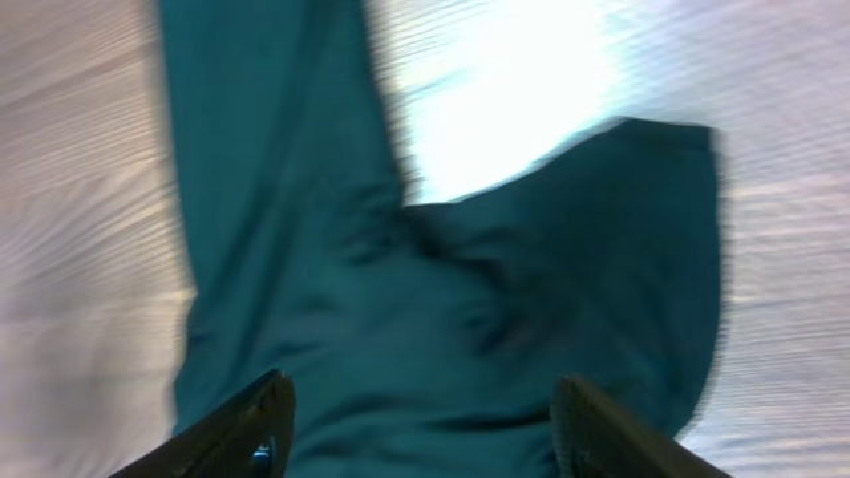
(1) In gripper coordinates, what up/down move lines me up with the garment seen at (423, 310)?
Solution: down by 11.4 cm
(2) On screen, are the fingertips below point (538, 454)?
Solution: no
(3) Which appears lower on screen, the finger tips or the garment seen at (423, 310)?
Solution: the finger tips
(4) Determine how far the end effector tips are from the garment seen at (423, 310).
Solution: approx 23.1 cm
